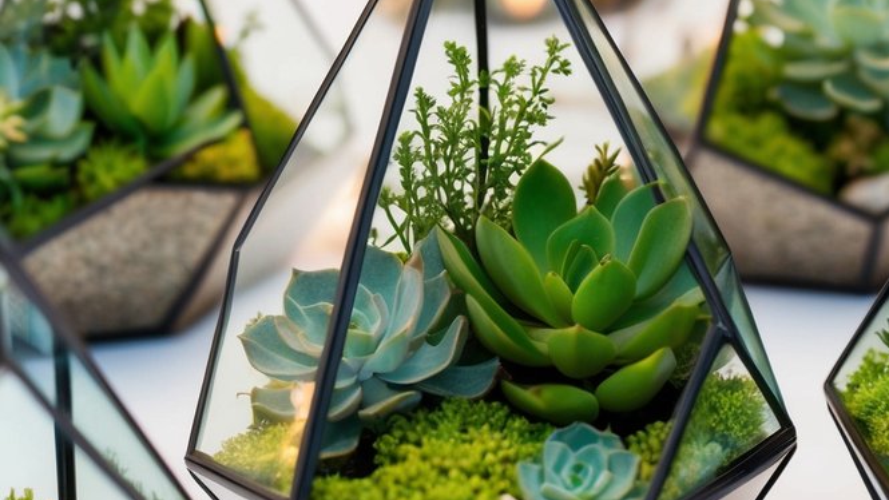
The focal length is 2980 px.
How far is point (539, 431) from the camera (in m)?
0.874
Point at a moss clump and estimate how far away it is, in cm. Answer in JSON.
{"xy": [435, 481], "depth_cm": 85.1}
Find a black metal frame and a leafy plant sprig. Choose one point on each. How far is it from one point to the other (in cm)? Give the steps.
Black metal frame: at (348, 274), depth ≈ 86.0 cm
Leafy plant sprig: at (469, 145), depth ≈ 90.7 cm
Gap across the image ≈ 5.0 cm
Depth gap = 90.7 - 86.0 = 4.7 cm
Distance = sqrt(gap across the image^2 + depth gap^2) = sqrt(5.0^2 + 4.7^2) = 6.9 cm
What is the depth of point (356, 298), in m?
0.877
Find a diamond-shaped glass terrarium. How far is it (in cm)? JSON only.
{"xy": [495, 334], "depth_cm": 88.7}
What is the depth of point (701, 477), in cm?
86.0
